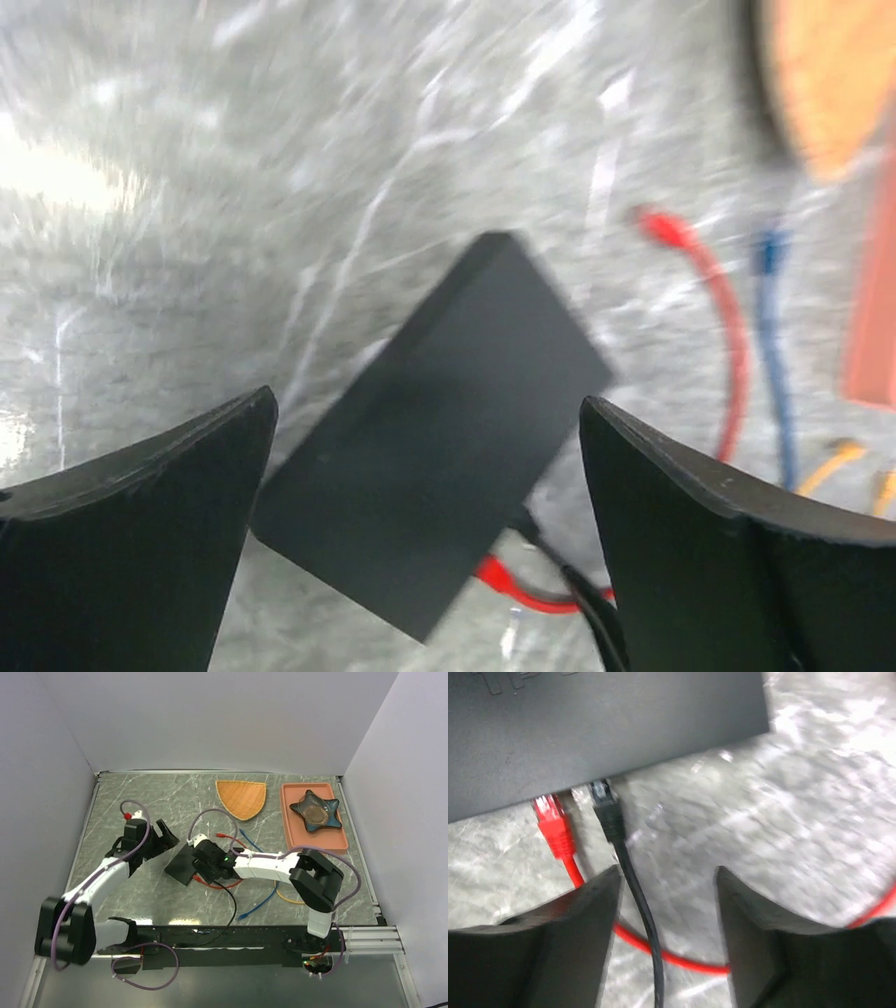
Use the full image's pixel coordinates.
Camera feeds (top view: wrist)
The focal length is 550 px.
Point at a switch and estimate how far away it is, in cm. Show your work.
Position in the image: (434, 448)
Edge pixels: (329, 584), (548, 282)
Span in pixels = √((548 - 329)² + (584 - 282)²) = 373 px
Actual span ≈ 15.6 cm
Depth = focal length × actual span / span in pixels = 550 × 15.6 / 373 = 23.0 cm
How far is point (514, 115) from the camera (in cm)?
25.6
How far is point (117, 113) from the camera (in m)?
0.18
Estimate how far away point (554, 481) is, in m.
0.30
